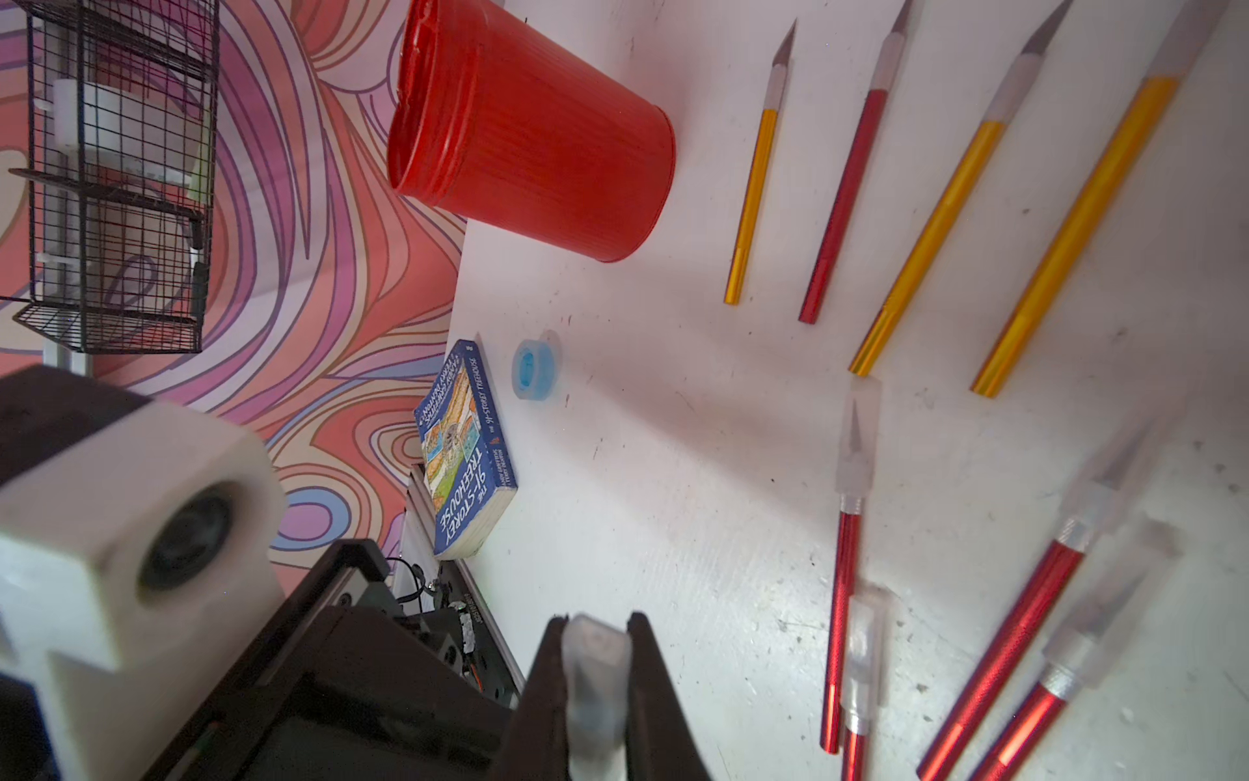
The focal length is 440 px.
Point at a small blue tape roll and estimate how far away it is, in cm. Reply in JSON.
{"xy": [533, 367], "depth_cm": 39.7}
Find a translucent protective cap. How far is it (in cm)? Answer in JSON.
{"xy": [596, 669], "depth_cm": 7.5}
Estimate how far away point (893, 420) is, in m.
0.179
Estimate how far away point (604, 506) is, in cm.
32.1
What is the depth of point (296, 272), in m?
0.558
